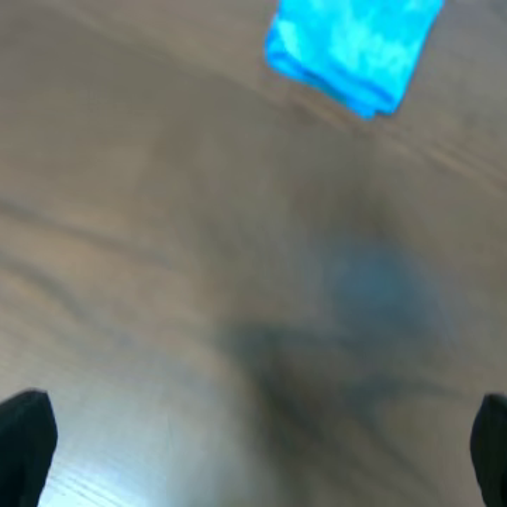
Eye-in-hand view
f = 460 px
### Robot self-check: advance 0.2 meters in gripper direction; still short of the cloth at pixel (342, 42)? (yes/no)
yes

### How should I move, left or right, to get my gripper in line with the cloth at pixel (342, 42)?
right

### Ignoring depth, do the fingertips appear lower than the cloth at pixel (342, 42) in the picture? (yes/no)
yes

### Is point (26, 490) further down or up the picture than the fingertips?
down

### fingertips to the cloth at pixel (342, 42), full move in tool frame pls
0.073 meters right / 0.063 meters up / 0.370 meters forward

